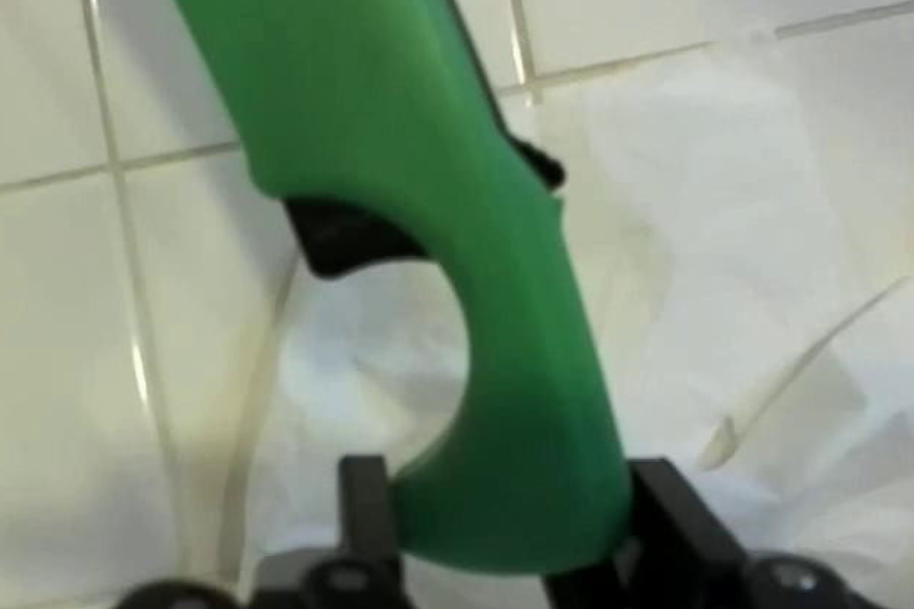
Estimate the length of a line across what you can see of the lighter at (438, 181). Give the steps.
Actual size ≈ 3.4 cm
Opposite edges: (299, 243), (526, 143)
Apparent size = sqrt((526 - 299)^2 + (243 - 143)^2) = 248 px
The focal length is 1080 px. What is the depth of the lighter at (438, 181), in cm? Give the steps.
Depth = focal length * actual size / apparent size = 1080 * 3.4 / 248 = 14.8 cm
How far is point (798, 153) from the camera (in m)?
0.272
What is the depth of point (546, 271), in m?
0.146
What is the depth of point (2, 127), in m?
0.289
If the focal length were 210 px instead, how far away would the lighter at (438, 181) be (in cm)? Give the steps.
Depth = focal length * actual size / apparent size = 210 * 3.4 / 248 = 2.9 cm
